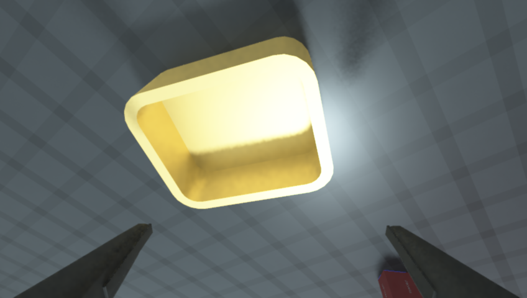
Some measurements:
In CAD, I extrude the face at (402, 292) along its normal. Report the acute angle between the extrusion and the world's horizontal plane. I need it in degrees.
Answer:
0
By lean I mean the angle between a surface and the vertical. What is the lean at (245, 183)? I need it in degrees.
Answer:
0
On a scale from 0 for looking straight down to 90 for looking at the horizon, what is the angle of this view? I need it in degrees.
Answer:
35
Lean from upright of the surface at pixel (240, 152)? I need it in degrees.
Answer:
90
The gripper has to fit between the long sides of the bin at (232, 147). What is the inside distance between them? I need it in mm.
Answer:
63
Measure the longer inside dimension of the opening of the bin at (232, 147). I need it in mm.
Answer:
79
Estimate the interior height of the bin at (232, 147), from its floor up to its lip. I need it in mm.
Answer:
28
